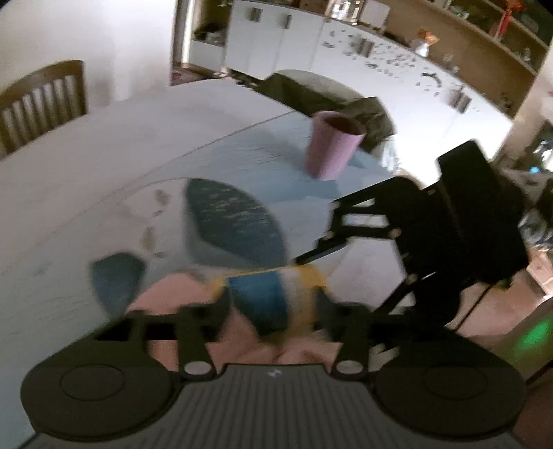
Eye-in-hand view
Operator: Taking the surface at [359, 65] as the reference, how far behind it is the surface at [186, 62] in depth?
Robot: 89.2 cm.
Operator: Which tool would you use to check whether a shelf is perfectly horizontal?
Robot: A spirit level
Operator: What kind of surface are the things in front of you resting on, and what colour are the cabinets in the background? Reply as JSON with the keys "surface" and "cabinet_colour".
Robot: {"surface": "table", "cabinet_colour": "white"}
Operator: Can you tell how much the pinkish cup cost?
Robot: No, I can't tell the cup's price from a photo.
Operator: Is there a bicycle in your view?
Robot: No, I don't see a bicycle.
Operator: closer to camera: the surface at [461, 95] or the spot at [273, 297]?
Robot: The spot at [273, 297].
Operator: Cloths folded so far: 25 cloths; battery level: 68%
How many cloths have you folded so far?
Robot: 25 cloths
